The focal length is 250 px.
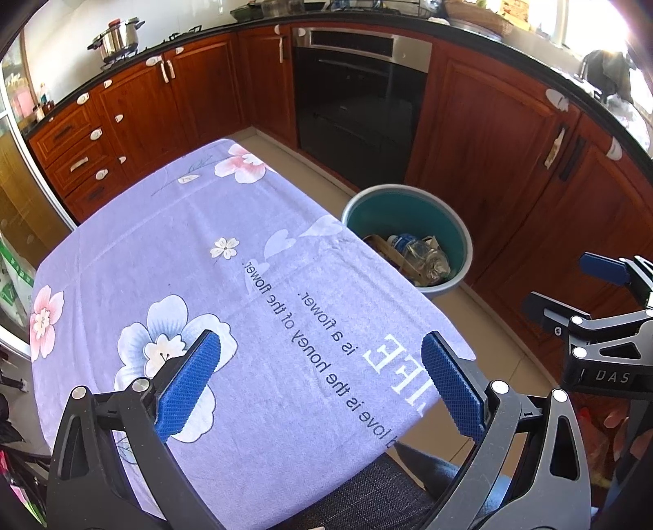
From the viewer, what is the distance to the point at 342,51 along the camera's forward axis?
1.861ft

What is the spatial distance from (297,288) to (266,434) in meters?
0.159

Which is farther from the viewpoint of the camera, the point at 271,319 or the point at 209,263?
the point at 209,263

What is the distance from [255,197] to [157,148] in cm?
118.7

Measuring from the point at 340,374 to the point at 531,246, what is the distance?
58.8cm

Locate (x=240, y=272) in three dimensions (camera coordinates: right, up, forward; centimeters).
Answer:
(-9.3, -0.9, 28.8)

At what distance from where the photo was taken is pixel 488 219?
54.9 centimetres

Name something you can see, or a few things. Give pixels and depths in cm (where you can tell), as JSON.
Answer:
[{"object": "black built-in oven", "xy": [359, 109], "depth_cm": 69.3}, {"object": "lilac flowered cloth", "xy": [212, 261], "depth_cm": 29.7}, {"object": "steel pot", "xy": [118, 39]}, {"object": "bench", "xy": [171, 228], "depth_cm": 33.4}]

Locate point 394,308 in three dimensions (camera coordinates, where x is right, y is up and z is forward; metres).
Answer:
(0.081, -0.046, 0.260)

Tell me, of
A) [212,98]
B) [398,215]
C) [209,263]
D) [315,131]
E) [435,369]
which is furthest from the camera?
[212,98]

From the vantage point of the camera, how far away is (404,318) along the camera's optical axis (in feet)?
0.829

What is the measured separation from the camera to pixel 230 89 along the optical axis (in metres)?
1.102

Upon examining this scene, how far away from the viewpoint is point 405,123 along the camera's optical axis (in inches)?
23.46

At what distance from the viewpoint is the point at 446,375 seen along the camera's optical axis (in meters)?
0.083

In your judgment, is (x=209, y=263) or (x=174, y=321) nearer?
(x=174, y=321)

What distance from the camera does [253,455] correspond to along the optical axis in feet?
0.573

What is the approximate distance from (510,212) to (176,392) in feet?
2.253

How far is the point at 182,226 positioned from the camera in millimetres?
335
